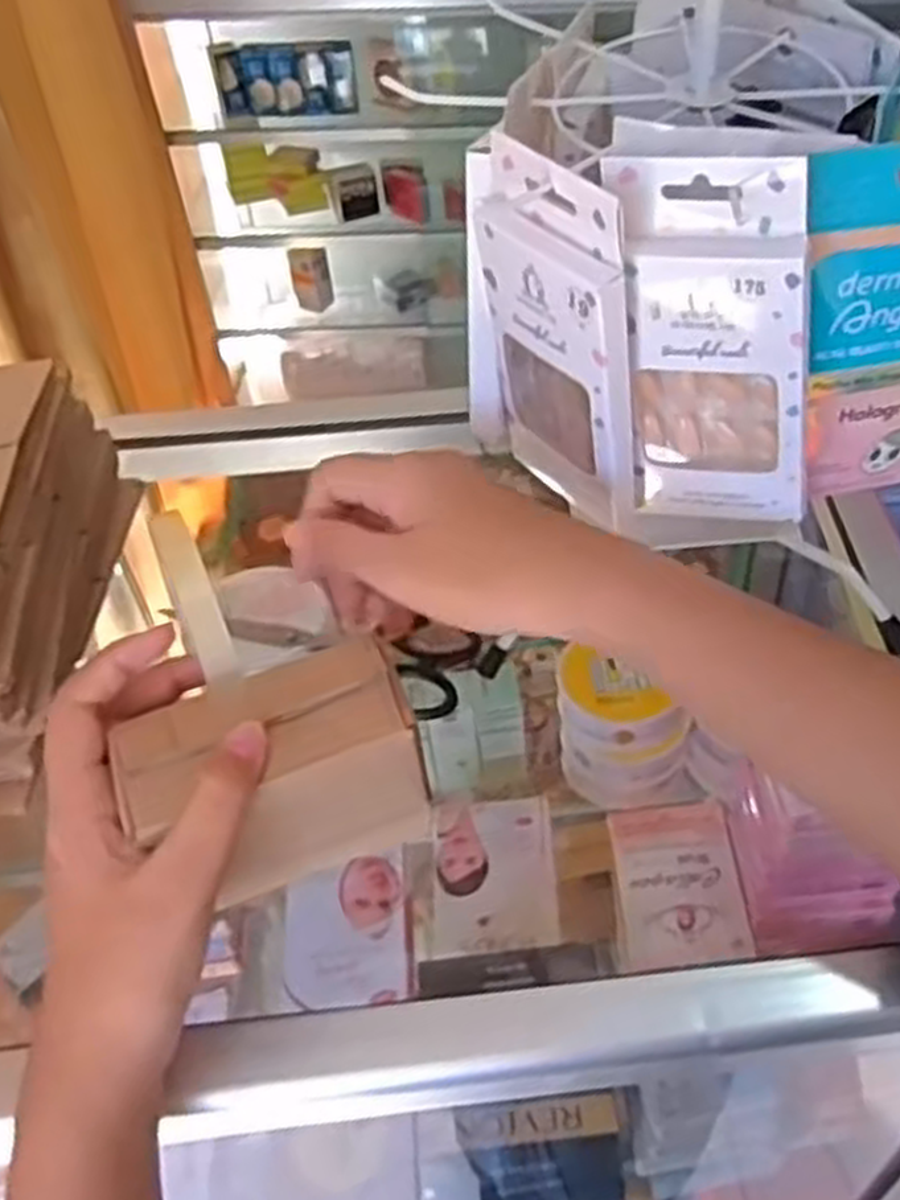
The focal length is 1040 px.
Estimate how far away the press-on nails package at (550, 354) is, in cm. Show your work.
Endpoints: (540, 153), (573, 506)
Physical size ≈ 13.2 cm
Size in pixels = √((573 − 540)² + (506 − 153)²) = 355 px
Depth = focal length × physical size ÷ size in pixels = 1040 × 13.2 ÷ 355 = 38.7 cm
